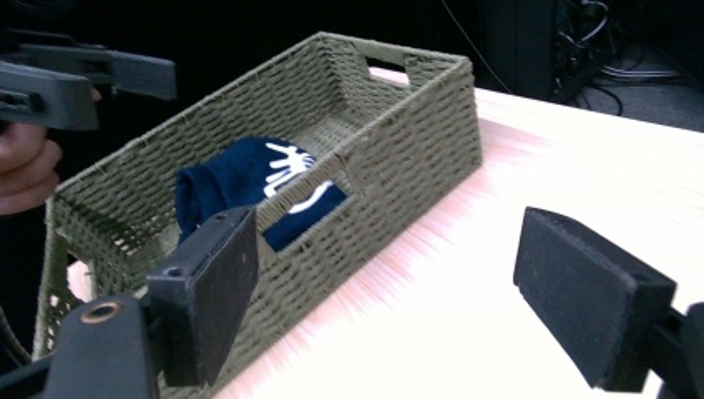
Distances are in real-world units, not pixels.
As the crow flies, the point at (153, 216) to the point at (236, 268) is 17.6 in.
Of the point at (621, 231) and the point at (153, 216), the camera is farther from the point at (153, 216).
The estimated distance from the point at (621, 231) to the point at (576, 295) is 10.6 in.
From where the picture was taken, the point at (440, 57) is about 13.4 in away.
